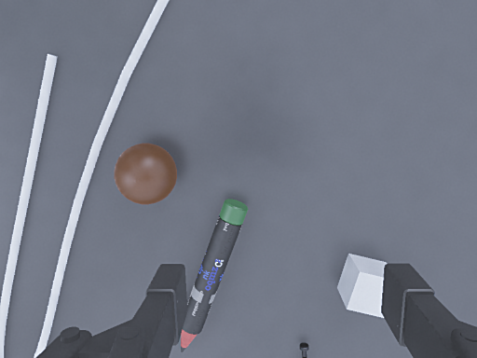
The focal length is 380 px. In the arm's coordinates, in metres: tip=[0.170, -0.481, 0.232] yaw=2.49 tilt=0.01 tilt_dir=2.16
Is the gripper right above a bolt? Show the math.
Bolt: pixel (304, 349)
Going straight down, the gripper lands at: (265, 182)
Offset right in the image ≈ 0.031 m
Offset up in the image ≈ -0.139 m
Image right, in the arm's axes = (cos(yaw), sin(yaw)) = (cos(2.49), sin(2.49)) = (-0.795, 0.606)
Image up, in the arm's axes = (-sin(yaw), cos(yaw)) = (-0.606, -0.795)
Move = offset right · image right + offset up · image up = 0.031 · (-0.795, 0.606) + (-0.139) · (-0.606, -0.795) = (0.060, 0.129) m
Goal = tip + move = (0.170, -0.481) + (0.060, 0.129) = (0.230, -0.352) m
Distance to move = √(0.060² + 0.129²) = 0.142 m
Lined up (within 0.02 m)? 0.142 ≥ 0.02, so no
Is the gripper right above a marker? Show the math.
Marker: pixel (212, 268)
Going straight down, the gripper lands at: (265, 182)
Offset right in the image ≈ -0.040 m
Offset up in the image ≈ -0.061 m
Image right, in the arm's axes = (cos(yaw), sin(yaw)) = (cos(2.49), sin(2.49)) = (-0.795, 0.606)
Image up, in the arm's axes = (-sin(yaw), cos(yaw)) = (-0.606, -0.795)
Move = offset right · image right + offset up · image up = -0.040 · (-0.795, 0.606) + (-0.061) · (-0.606, -0.795) = (0.069, 0.024) m
Goal = tip + move = (0.170, -0.481) + (0.069, 0.024) = (0.239, -0.457) m
Distance to move = √(0.069² + 0.024²) = 0.073 m
Lined up (within 0.02 m)? 0.073 ≥ 0.02, so no
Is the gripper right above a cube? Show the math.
Cube: pixel (362, 284)
Going straight down, the gripper lands at: (265, 182)
Offset right in the image ≈ 0.068 m
Offset up in the image ≈ -0.068 m
Image right, in the arm's axes = (cos(yaw), sin(yaw)) = (cos(2.49), sin(2.49)) = (-0.795, 0.606)
Image up, in the arm's axes = (-sin(yaw), cos(yaw)) = (-0.606, -0.795)
Move = offset right · image right + offset up · image up = 0.068 · (-0.795, 0.606) + (-0.068) · (-0.606, -0.795) = (-0.013, 0.095) m
Goal = tip + move = (0.170, -0.481) + (-0.013, 0.095) = (0.157, -0.386) m
Distance to move = √((-0.013)² + 0.095²) = 0.096 m
Lined up (within 0.02 m)? 0.096 ≥ 0.02, so no
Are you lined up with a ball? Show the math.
Ball: pixel (145, 173)
Going straight down, the gripper lands at: (265, 182)
Offset right in the image ≈ -0.079 m
Offset up in the image ≈ 0.018 m
Image right, in the arm's axes = (cos(yaw), sin(yaw)) = (cos(2.49), sin(2.49)) = (-0.795, 0.606)
Image up, in the arm's axes = (-sin(yaw), cos(yaw)) = (-0.606, -0.795)
Move = offset right · image right + offset up · image up = -0.079 · (-0.795, 0.606) + 0.018 · (-0.606, -0.795) = (0.052, -0.062) m
Goal = tip + move = (0.170, -0.481) + (0.052, -0.062) = (0.222, -0.543) m
Distance to move = √(0.052² + (-0.062)²) = 0.081 m
Lined up (within 0.02 m)? 0.081 ≥ 0.02, so no
